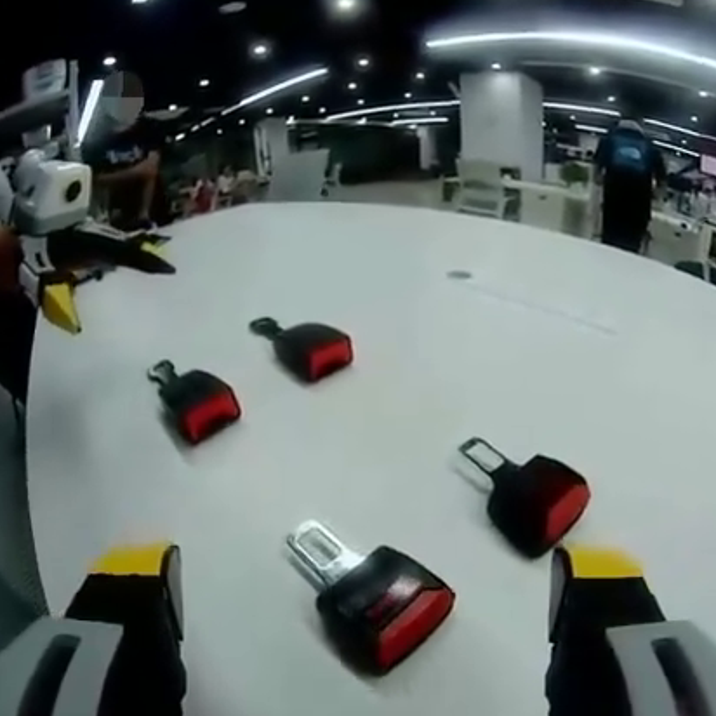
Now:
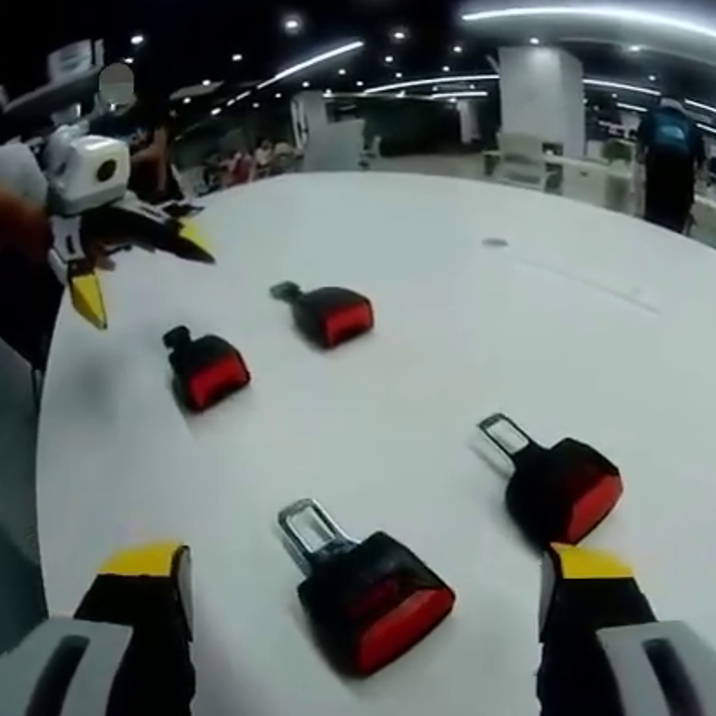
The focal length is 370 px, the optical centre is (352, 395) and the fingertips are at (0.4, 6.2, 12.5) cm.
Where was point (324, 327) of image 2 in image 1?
[307, 362]
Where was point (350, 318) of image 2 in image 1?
[331, 354]
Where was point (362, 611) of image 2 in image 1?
[377, 614]
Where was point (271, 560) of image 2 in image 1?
[283, 577]
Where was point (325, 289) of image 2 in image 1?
[305, 325]
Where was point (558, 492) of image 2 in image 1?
[534, 503]
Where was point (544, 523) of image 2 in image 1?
[524, 531]
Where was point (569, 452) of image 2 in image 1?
[540, 467]
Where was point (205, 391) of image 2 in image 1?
[199, 425]
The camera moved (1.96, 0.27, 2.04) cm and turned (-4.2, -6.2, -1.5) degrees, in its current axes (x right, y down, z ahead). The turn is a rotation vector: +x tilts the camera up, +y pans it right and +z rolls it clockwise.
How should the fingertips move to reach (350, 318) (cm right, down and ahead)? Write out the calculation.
Match in image 1: (331, 354)
Lens distortion: small
Corrected for the turn = (331, 354) rotated by (4.2, 6.2, 1.5) degrees = (373, 326)
Shift in x = 373 - 350 = 23 px
Pixels from centre = 373 - 352 = 21 px
Depth = (focal length * move right - pixels from centre * move ahead) / shift = (370 * 1.96 - 21 * 2.04) / 23 = (725.2 - 42.84) / 23 = 682.36 / 23 = 29.7 cm
Right of the camera = (x - centre x) * depth / focal length = (350 - 352) * 29.7 / 370 = -0.2 cm
Down from the camera = (y - centre y) * depth / focal length = (318 - 395) * 29.7 / 370 = -6.2 cm
From the fingertips = (right, down, depth) - fingertips = (-0.2, -6.2, 29.7) - (0.4, 6.2, 12.5) = (-0.6, -12.4, 17.2) cm
Would the fingertips close on that exact spot? no
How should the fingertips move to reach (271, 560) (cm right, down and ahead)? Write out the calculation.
Match in image 1: (283, 577)
Lens distortion: large, but it has little effect on this depth
Corrected for the turn = (283, 577) rotated by (4.2, 6.2, 1.5) degrees = (321, 541)
Shift in x = 321 - 271 = 50 px
Pixels from centre = 321 - 352 = -31 px
Depth = (focal length * move right - pixels from centre * move ahead) / shift = (370 * 1.96 - (-31) * 2.04) / 50 = (725.2 - (-63.24)) / 50 = 788.44 / 50 = 15.8 cm
Right of the camera: about -3.8 cm
Down from the camera: about 7.8 cm
From the fingertips = (right, down, depth) - fingertips = (-3.8, 7.8, 15.8) - (0.4, 6.2, 12.5) = (-4.2, 1.6, 3.3) cm
Would the fingertips close on that exact spot? no
